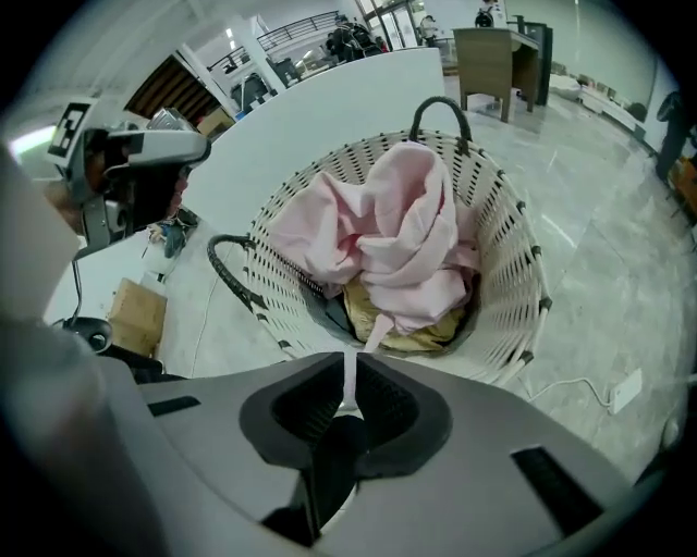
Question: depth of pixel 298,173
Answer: The depth is 34.1 centimeters.

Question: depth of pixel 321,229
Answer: The depth is 25.0 centimeters.

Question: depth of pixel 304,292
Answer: The depth is 31.8 centimeters.

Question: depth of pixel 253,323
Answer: The depth is 88.6 centimeters.

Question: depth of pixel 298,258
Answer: The depth is 28.1 centimeters.

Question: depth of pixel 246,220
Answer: The depth is 66.0 centimeters.

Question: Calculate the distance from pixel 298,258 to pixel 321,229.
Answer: About 7.0 centimeters.

